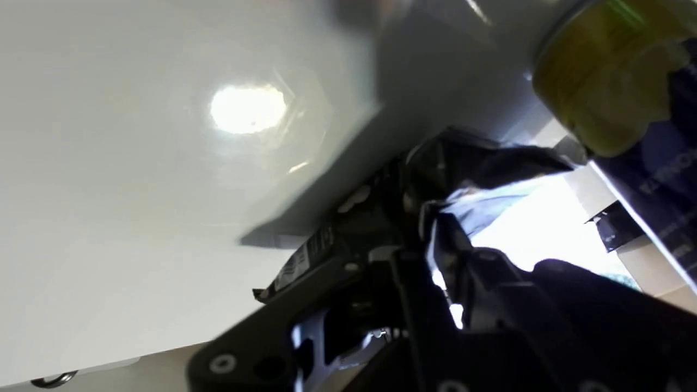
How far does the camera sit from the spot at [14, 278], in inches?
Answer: 7.3in
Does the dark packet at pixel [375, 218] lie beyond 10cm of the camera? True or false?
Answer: true
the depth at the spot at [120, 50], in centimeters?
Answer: 11.3cm
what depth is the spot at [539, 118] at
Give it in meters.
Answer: 0.210m
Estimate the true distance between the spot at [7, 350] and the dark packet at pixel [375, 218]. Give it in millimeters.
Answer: 243mm
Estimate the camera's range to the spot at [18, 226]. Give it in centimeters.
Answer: 15.8cm
